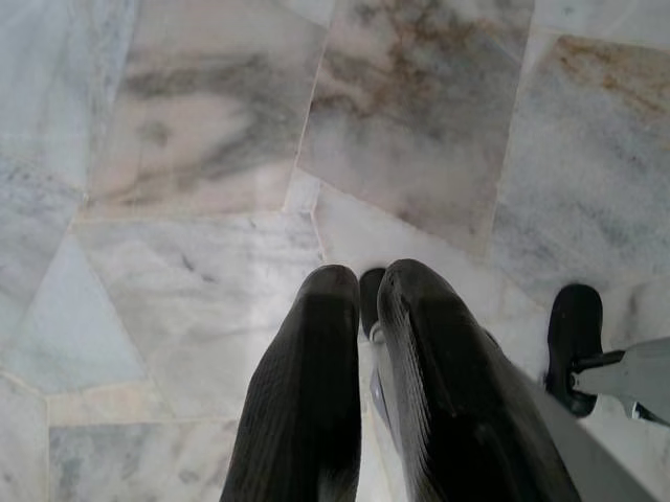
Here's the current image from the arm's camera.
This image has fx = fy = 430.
the spot at (403,17) depth value = 67.1 cm
the spot at (6,231) range from camera = 68.9 cm
the spot at (366,51) depth value = 67.2 cm
the spot at (584,160) z distance from camera = 65.4 cm
the spot at (394,238) camera depth = 65.9 cm
Euclidean distance the spot at (366,51) to the spot at (496,73) = 20.8 cm
range to the spot at (496,73) = 66.2 cm
